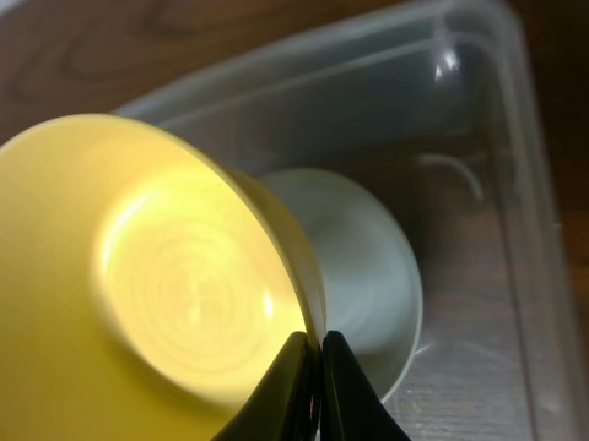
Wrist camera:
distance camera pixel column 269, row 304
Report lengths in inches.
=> About 5 in.
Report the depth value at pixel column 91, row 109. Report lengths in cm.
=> About 35 cm.
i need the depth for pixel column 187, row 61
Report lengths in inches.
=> About 12 in.
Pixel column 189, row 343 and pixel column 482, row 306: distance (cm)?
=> About 14 cm.
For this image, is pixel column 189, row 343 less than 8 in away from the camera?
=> Yep.
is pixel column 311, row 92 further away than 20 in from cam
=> Nope.
